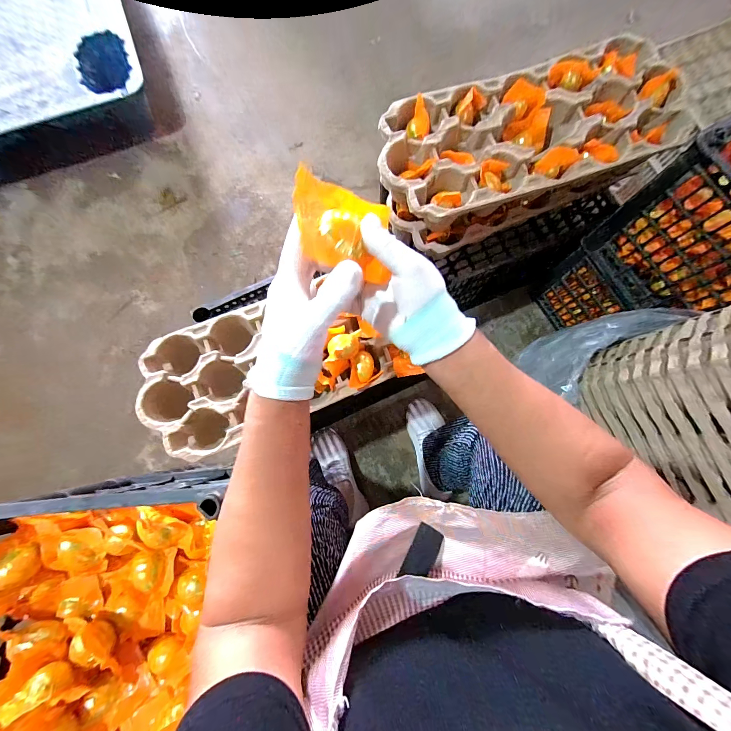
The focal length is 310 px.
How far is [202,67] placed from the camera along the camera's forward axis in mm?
1084

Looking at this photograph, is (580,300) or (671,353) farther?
(580,300)

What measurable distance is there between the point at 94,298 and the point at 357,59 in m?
1.169

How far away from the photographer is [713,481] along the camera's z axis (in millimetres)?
397

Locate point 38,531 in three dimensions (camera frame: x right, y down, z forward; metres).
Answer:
(-0.387, 0.197, 0.372)

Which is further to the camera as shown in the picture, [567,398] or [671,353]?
[567,398]

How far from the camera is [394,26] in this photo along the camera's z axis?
106.6 cm

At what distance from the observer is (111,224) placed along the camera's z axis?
94.8cm

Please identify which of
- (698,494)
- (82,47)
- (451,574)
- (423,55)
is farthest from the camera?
(423,55)

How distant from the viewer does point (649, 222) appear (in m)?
0.546

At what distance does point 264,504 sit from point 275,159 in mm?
1056

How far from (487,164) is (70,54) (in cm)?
126.0

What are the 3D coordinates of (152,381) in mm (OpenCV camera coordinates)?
(-346, 26, 510)

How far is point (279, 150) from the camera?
98.9 cm

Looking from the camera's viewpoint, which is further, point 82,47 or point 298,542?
point 82,47

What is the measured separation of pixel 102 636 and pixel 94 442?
25.12 inches

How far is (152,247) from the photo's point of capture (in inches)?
36.85

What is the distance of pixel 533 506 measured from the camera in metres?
0.344

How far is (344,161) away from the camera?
99.7 cm

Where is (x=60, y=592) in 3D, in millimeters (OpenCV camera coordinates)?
(-385, 287, 396)

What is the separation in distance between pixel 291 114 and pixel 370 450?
1100 millimetres

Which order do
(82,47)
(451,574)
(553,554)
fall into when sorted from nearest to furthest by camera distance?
(553,554) < (451,574) < (82,47)

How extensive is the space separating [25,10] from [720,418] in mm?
1960
